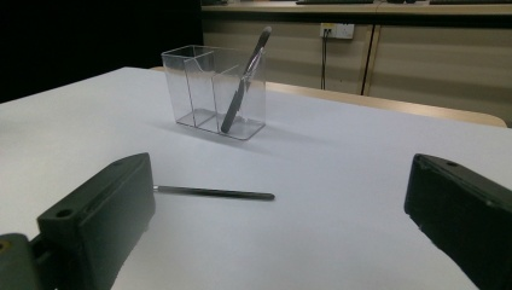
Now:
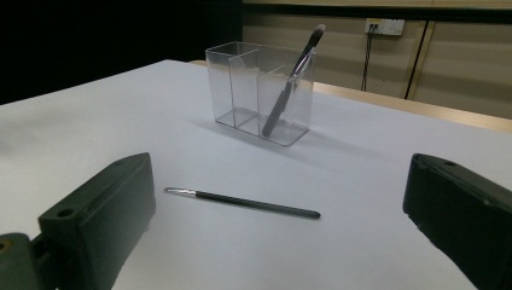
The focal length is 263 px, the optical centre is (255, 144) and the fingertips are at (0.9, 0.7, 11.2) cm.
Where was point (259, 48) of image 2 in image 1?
[213, 51]
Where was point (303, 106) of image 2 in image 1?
[258, 103]
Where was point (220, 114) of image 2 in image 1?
[180, 115]
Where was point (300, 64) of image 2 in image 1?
[251, 63]
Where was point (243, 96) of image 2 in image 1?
[200, 96]
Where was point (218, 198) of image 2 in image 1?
[183, 190]
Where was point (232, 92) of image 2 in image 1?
[190, 93]
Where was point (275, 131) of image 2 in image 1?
[233, 127]
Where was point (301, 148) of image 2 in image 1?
[259, 141]
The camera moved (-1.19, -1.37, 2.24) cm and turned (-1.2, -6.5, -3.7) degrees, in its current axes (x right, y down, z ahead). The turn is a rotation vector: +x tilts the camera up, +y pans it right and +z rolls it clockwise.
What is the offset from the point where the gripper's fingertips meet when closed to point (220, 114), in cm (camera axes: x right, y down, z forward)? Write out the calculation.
Match in image 1: (180, 115)
Lens distortion: small
Corrected for the turn = (180, 115) rotated by (1.2, 6.5, 3.7) degrees = (213, 106)
Shift in y = 106 - 114 = -8 px, too small to triangulate
Depth ≈ 36.3 cm
Right of the camera = (x - centre x) × depth / focal length = (220 - 255) × 36.3 / 263 = -4.8 cm
Down from the camera = (y - centre y) × depth / focal length = (114 - 144) × 36.3 / 263 = -4.1 cm
Offset = (right, down, depth) - fingertips = (-4.8, -4.1, 36.3) - (0.9, 0.7, 11.2) = (-5.7, -4.8, 25.1) cm
Would the fingertips close on that exact spot? no
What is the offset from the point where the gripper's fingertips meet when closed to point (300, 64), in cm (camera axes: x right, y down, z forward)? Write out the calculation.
Match in image 1: (251, 63)
Lens distortion: small, but there's too little parallax to triangulate reliably
Depth ≈ 29.7 cm
Right of the camera = (x - centre x) × depth / focal length = (300 - 255) × 29.7 / 263 = 5.1 cm
Down from the camera = (y - centre y) × depth / focal length = (64 - 144) × 29.7 / 263 = -9.0 cm
Offset = (right, down, depth) - fingertips = (5.1, -9.0, 29.7) - (0.9, 0.7, 11.2) = (4.2, -9.7, 18.5) cm
Would the fingertips close on that exact spot? no
